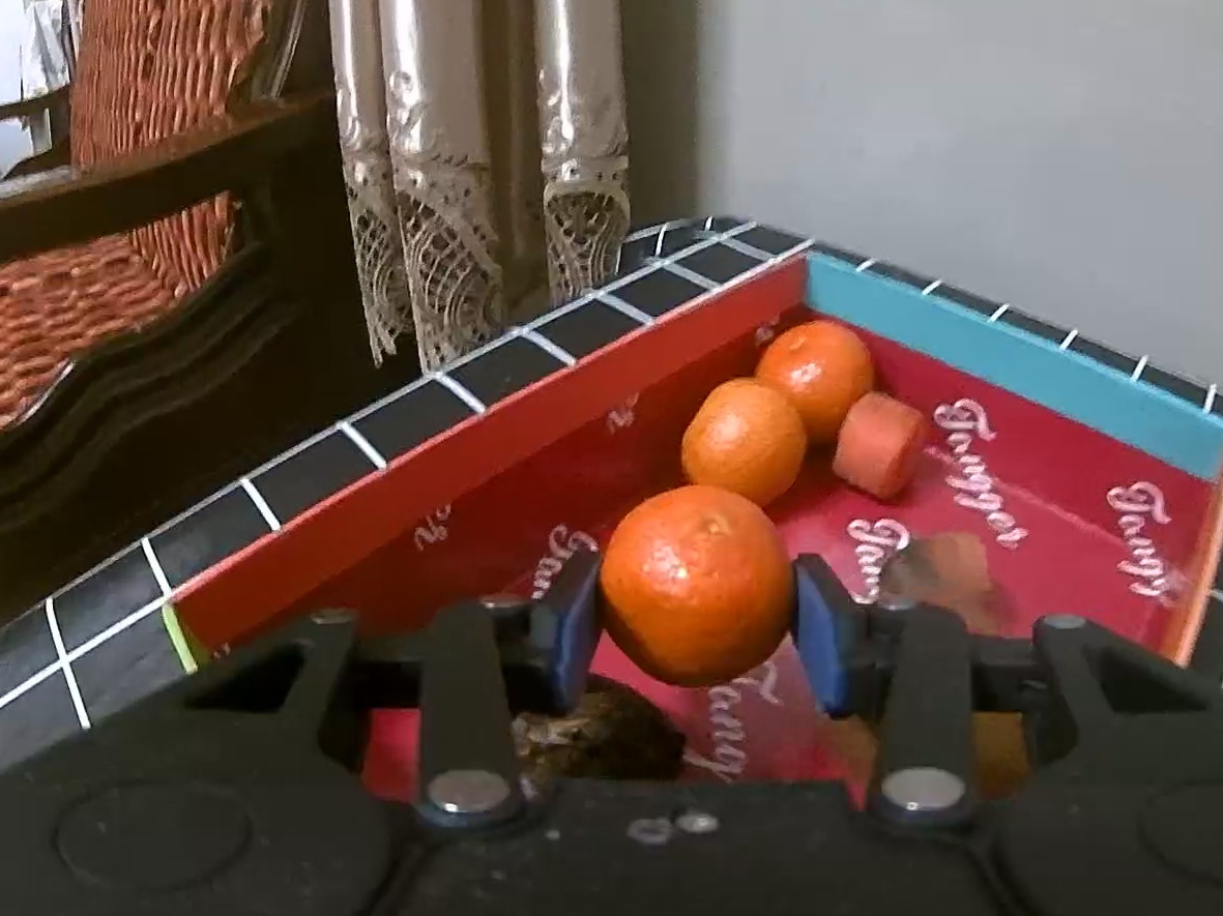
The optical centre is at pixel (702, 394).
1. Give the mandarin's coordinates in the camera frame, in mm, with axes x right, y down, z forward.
[0, 30, 113]
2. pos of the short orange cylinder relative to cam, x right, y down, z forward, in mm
[57, 18, 236]
